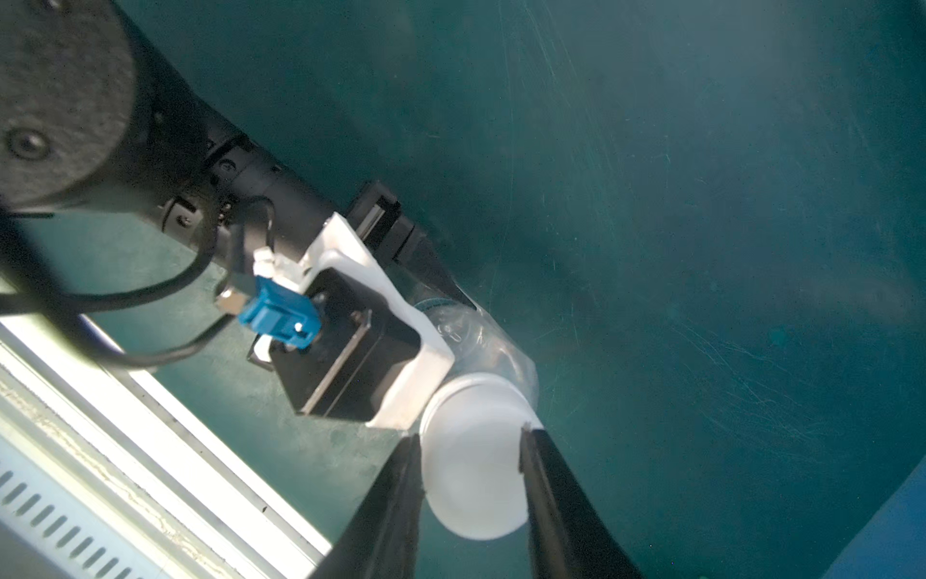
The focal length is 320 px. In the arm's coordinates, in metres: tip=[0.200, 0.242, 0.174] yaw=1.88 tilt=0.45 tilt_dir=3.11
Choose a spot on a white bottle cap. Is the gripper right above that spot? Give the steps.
White bottle cap: pixel (474, 460)
Spot straight below the gripper: (463, 451)
Offset right in the picture: about 0.003 m
Offset up in the picture: about -0.003 m
Picture right, in the arm's axes = (cos(yaw), sin(yaw)) = (cos(1.88), sin(1.88)) = (-0.304, 0.953)
Picture up, in the arm's axes = (-sin(yaw), cos(yaw)) = (-0.953, -0.304)
Move = offset right * picture right + offset up * picture up = 0.003 * (-0.304, 0.953) + (-0.003) * (-0.953, -0.304) = (0.002, 0.004) m
Target = tip + move = (0.200, 0.242) + (0.002, 0.004) = (0.202, 0.246) m
Length of the move = sqrt(0.002^2 + 0.004^2) = 0.004 m
Lined up (within 0.02 m)? 0.004 < 0.02, so yes
